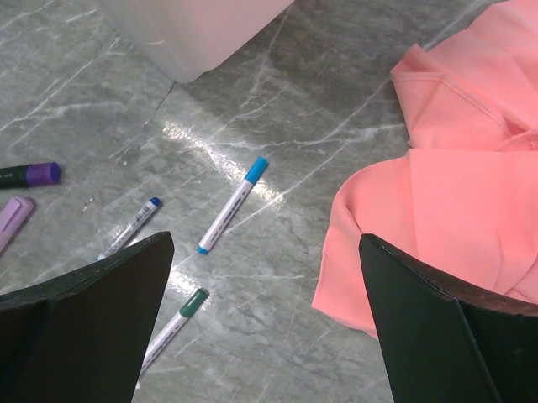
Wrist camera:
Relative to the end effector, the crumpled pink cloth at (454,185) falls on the right.
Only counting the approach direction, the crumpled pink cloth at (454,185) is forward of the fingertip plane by 0.122m.
